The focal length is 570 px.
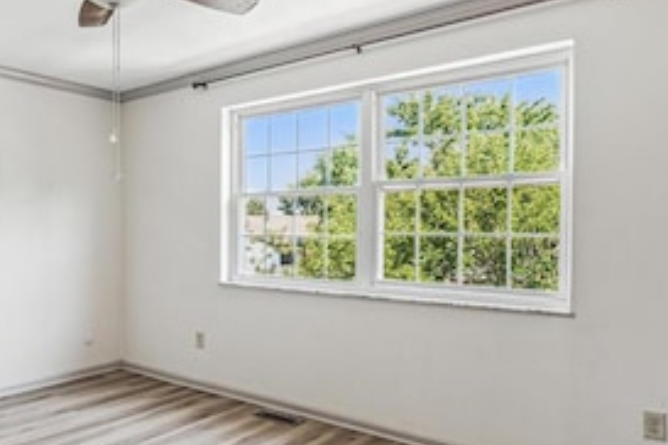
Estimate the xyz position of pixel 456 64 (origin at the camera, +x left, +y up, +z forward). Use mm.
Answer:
(-609, 860, 3343)

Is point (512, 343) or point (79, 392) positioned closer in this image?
point (512, 343)

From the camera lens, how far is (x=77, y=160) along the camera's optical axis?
4.33 m

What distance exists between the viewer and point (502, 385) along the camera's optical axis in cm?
316

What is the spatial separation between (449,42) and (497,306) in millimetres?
1449

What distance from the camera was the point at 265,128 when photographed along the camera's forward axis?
4201mm

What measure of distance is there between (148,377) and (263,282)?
4.47 feet

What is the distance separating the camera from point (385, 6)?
3261 millimetres

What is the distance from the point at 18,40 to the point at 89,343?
2439mm

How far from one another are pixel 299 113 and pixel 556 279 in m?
1.93

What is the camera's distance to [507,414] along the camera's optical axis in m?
3.14

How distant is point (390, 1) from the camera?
3.20 meters

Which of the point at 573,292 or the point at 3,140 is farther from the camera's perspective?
the point at 3,140

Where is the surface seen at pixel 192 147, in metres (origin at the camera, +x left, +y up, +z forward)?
(1.16, 0.59, 4.36)

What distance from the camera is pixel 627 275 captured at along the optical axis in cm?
291

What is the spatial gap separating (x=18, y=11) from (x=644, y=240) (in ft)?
10.8

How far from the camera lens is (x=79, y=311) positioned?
433cm

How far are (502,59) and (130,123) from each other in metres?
2.97

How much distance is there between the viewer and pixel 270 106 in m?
4.10

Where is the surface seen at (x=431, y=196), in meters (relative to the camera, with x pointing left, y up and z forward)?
(-0.51, 0.15, 3.51)
